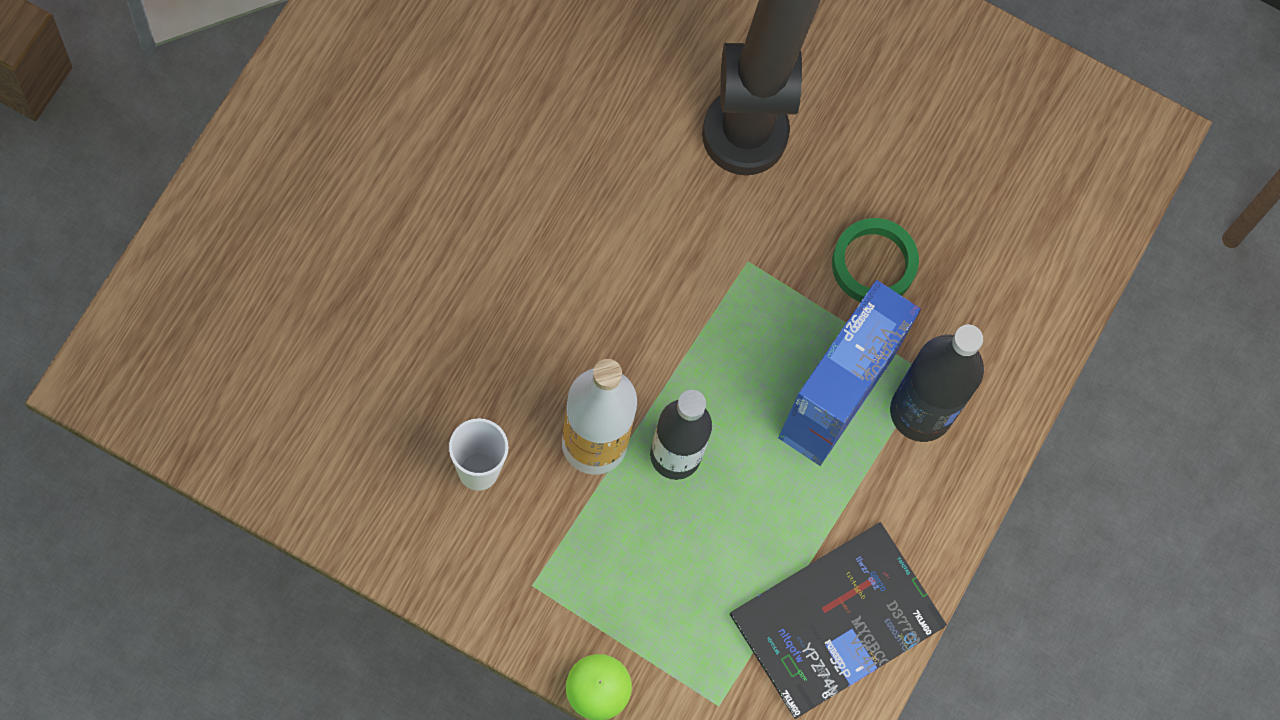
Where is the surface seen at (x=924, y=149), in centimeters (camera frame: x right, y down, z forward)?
(34.3, -25.4, 317.1)

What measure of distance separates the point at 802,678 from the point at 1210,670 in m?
0.987

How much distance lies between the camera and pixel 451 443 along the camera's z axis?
291.6 cm

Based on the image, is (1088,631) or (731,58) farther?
(1088,631)

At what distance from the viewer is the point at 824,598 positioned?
117.90 inches

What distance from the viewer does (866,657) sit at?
117.28 inches

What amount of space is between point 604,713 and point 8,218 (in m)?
1.383

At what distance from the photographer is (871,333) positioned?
2.889m

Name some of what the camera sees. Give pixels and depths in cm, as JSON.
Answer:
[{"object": "cup", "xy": [478, 452], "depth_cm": 302.4}, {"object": "bottle", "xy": [599, 418], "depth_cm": 283.3}]

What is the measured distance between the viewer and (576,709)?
2918 mm

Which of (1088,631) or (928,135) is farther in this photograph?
(1088,631)

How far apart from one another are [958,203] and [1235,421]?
87.8cm

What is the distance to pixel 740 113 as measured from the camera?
9.925 ft

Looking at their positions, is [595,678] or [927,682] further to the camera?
[927,682]

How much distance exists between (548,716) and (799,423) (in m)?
0.867

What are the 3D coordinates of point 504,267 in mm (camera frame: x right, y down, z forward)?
(-160, -109, 3096)

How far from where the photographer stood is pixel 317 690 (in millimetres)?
3640

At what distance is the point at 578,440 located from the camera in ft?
9.554
